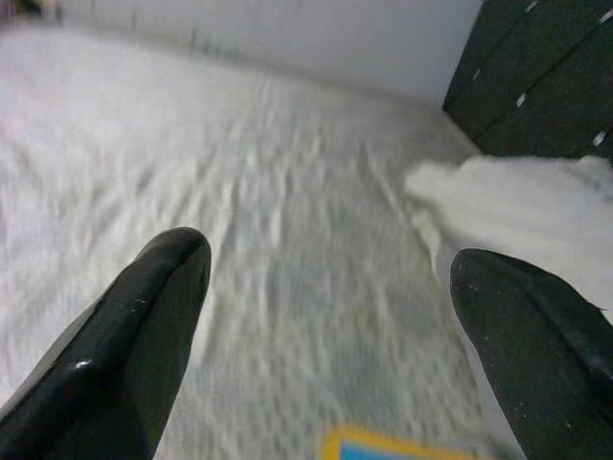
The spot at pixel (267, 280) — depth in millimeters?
Approx. 468mm.
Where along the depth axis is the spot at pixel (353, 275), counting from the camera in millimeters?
Approx. 514mm.
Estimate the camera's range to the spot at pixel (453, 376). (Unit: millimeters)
Approx. 417mm.
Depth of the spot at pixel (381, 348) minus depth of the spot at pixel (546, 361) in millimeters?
Approx. 358mm.
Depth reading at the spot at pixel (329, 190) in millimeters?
Approx. 693mm.
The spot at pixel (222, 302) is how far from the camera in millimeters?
Approx. 423mm.
